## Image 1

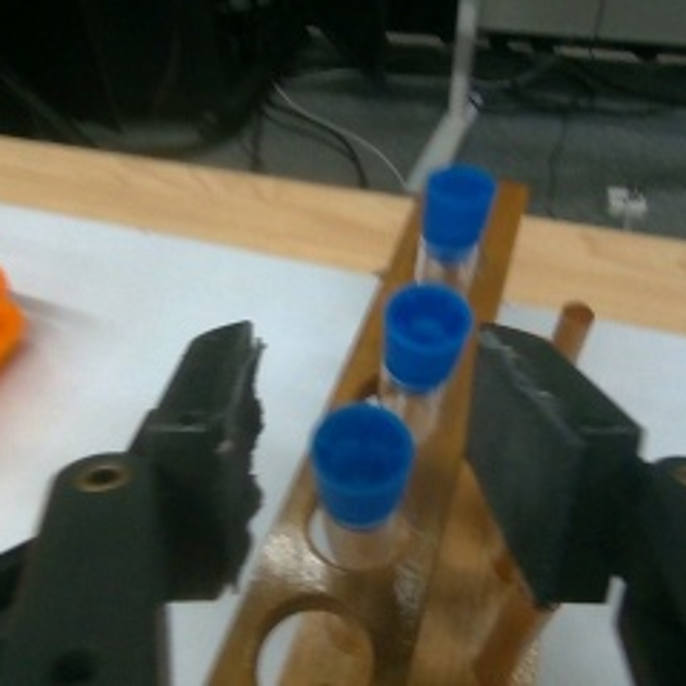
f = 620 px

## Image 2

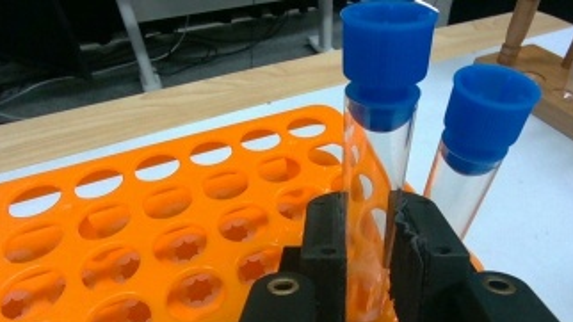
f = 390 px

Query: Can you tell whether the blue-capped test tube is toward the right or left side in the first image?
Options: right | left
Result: right
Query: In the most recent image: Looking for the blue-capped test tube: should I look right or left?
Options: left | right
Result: right
